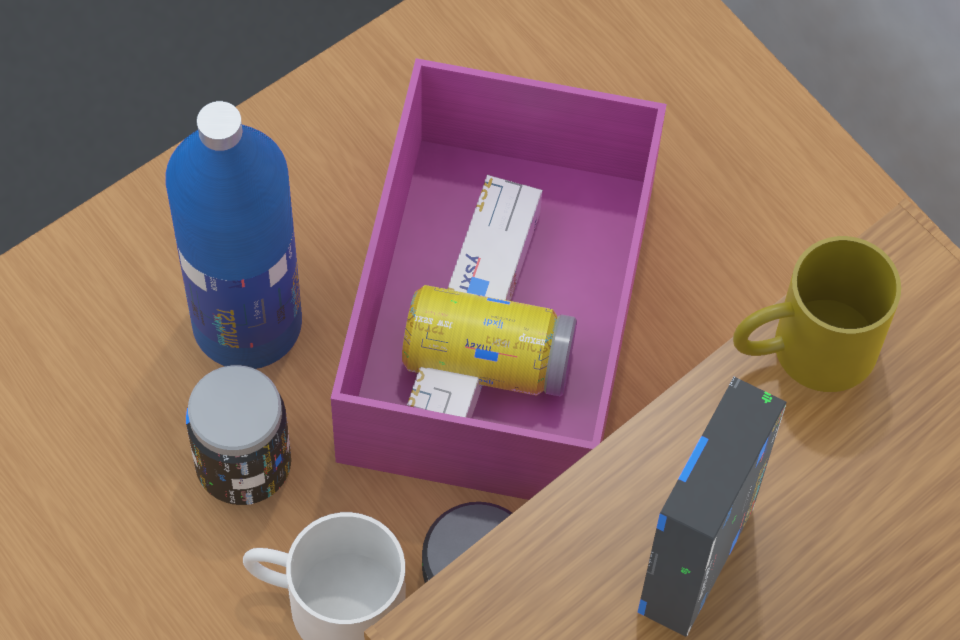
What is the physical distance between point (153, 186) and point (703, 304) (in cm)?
45.8

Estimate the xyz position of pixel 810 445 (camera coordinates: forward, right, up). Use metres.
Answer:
(1.673, 0.218, -0.083)

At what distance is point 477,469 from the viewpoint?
75.83 inches

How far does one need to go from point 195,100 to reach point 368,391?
101.6 cm

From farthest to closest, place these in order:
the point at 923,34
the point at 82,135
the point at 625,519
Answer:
1. the point at 82,135
2. the point at 923,34
3. the point at 625,519

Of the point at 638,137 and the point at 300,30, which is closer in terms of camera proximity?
the point at 638,137

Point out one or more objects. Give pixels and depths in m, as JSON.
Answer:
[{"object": "mug", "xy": [337, 575], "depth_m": 1.925}, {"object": "box", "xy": [709, 505], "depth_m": 1.469}]

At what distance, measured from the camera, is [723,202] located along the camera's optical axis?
2.08 metres

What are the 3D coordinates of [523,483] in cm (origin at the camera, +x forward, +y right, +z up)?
(193.2, 3.3, -12.5)

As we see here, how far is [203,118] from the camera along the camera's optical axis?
1744 mm

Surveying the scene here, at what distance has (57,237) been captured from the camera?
2.05 metres

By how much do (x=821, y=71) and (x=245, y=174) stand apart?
0.83 m

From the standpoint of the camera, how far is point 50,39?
9.723 feet

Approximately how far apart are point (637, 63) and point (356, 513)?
1.647 feet

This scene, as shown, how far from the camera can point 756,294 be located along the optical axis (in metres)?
2.04

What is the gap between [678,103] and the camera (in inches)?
83.47

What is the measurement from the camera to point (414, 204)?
206.9cm

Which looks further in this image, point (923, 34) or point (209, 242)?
point (923, 34)
